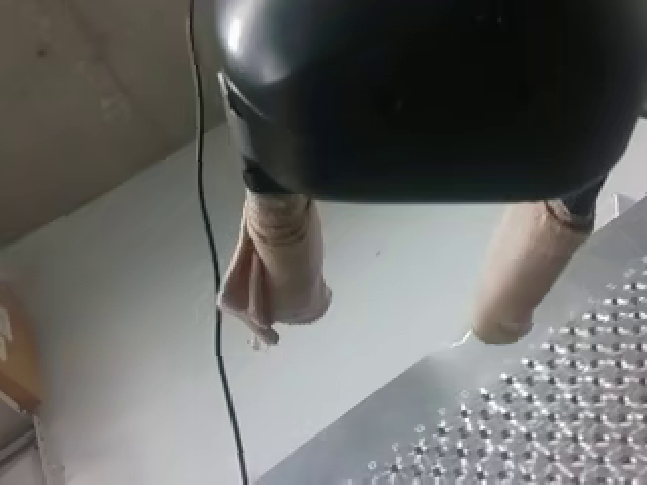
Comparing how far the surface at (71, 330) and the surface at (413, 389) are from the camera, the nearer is the surface at (413, 389).
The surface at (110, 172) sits 2.37m from the camera.
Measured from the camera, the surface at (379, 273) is 1.55m away.
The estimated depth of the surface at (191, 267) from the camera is 1.84m.
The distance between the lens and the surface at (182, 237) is 1.98m.
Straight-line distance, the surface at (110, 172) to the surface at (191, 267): 0.74m.
